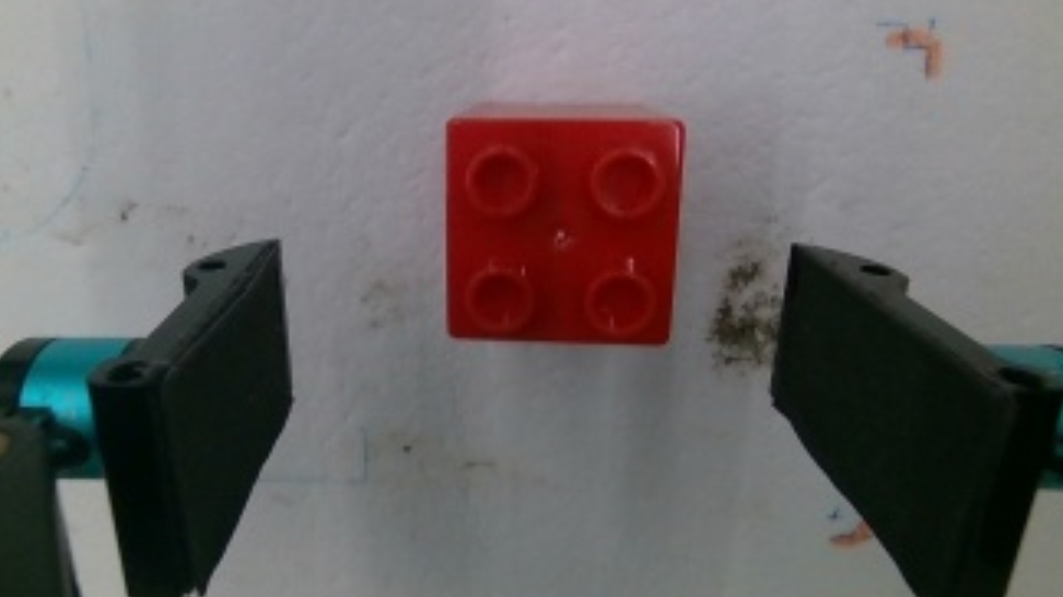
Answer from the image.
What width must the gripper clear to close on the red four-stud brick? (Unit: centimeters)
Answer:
2.9 cm
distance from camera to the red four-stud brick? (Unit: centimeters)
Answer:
9.2 cm
